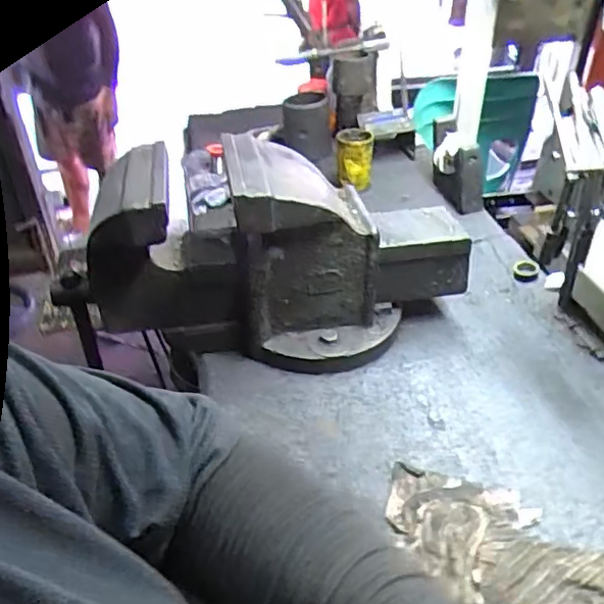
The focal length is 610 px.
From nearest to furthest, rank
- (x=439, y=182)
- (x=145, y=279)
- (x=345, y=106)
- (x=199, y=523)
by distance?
(x=199, y=523)
(x=145, y=279)
(x=439, y=182)
(x=345, y=106)

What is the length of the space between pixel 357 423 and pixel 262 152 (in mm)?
397

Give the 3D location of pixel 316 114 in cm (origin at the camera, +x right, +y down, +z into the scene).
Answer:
(3.5, -44.5, 144.2)

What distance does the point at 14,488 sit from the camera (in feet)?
0.793

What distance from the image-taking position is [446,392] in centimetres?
82.5

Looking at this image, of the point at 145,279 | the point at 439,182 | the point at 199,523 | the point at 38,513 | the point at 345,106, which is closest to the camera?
the point at 38,513

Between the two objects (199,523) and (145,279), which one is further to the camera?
(145,279)

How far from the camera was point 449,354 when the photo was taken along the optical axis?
889 mm

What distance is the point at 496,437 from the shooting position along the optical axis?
756 mm

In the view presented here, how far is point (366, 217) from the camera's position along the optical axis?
2.687 feet

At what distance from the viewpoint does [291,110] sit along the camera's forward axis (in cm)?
148.6

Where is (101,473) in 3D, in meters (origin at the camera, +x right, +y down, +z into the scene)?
(-0.097, 0.083, 0.293)

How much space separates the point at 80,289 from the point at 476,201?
2.496 ft

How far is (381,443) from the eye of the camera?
0.752 meters

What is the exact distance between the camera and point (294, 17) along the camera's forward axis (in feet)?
5.604

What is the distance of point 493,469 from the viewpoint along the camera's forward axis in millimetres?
717

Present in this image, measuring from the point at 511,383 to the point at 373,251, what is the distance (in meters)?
0.264

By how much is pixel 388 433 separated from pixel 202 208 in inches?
28.23

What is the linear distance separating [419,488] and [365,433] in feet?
0.348

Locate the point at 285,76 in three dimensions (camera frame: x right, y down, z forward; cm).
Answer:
(-5.0, -67.1, 180.1)

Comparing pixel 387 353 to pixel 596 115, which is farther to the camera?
pixel 387 353

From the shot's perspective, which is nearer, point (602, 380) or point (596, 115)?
point (596, 115)

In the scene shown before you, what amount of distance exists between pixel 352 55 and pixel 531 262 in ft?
2.217
